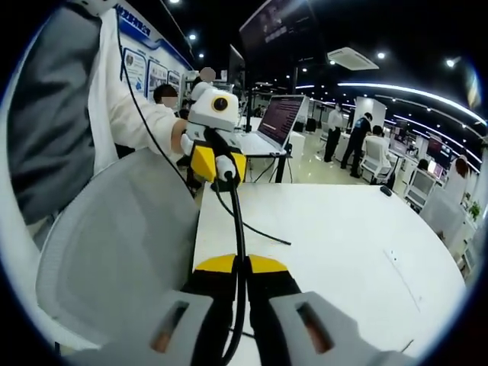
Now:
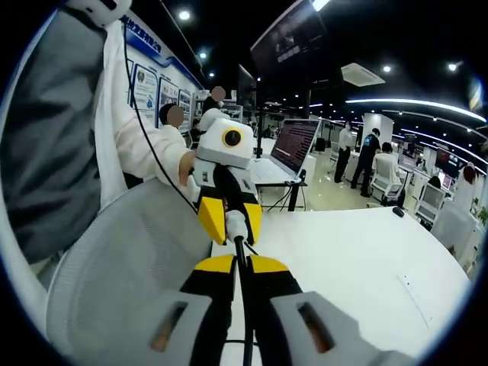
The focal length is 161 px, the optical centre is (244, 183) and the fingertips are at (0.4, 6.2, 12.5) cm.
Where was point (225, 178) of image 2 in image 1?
[214, 136]
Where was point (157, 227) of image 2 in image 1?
[147, 193]
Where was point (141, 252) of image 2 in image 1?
[131, 217]
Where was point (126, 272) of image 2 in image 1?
[116, 236]
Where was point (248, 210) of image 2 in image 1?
[235, 157]
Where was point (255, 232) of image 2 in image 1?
[241, 174]
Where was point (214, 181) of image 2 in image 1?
[205, 138]
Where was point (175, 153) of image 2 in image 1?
[167, 123]
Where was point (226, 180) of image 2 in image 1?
[215, 138]
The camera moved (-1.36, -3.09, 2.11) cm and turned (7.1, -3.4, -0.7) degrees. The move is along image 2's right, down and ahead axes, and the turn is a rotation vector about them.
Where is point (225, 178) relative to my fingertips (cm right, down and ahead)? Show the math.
Match in image 1: (214, 136)
Lens distortion: small
Corrected for the turn = (214, 136) rotated by (-7.1, 3.4, 0.7) degrees = (225, 157)
Disparity in y = 157 - 178 = -21 px
Pixels from centre = 157 - 183 = -26 px
Depth = (focal length * move down - pixels from centre * move ahead) / disparity = (161 * (-3.09) - (-26) * 2.11) / (-21) = (-497.49 - (-54.86)) / (-21) = -442.63 / (-21) = 21.1 cm
Right of the camera = (x - centre x) * depth / focal length = (225 - 244) * 21.1 / 161 = -2.5 cm
Down from the camera = (y - centre y) * depth / focal length = (178 - 183) * 21.1 / 161 = -0.7 cm
Offset = (right, down, depth) - fingertips = (-2.5, -0.7, 21.1) - (0.4, 6.2, 12.5) = (-2.9, -6.9, 8.6) cm
Between the fingers? no
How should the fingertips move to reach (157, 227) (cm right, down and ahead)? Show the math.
Match in image 1: (147, 193)
Lens distortion: too large to triangulate
Depth: about 27.2 cm
Right of the camera: about -16.9 cm
Down from the camera: about 8.6 cm
Offset = (right, down, depth) - fingertips = (-16.9, 8.6, 27.2) - (0.4, 6.2, 12.5) = (-17.3, 2.4, 14.7) cm
Between the fingers? no
